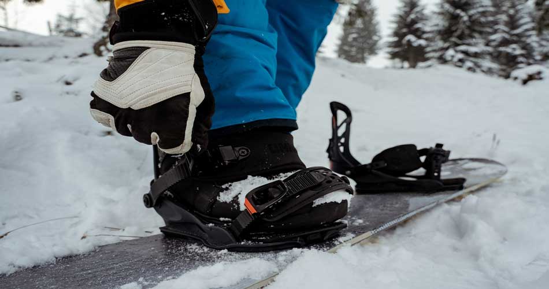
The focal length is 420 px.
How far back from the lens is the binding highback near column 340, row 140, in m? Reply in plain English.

The binding highback near column 340, row 140 appears at a camera distance of 1.173 m.

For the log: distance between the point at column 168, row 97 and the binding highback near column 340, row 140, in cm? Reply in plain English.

The segment joining the point at column 168, row 97 and the binding highback near column 340, row 140 has a length of 67.9 cm.

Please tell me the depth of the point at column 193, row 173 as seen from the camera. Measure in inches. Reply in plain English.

The point at column 193, row 173 lies at roughly 28.0 in from the camera.

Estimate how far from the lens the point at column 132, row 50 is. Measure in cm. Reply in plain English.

Looking through the camera, the point at column 132, row 50 is about 59.6 cm away.

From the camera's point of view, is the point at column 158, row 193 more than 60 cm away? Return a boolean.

true

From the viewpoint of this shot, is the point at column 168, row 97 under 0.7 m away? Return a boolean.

true

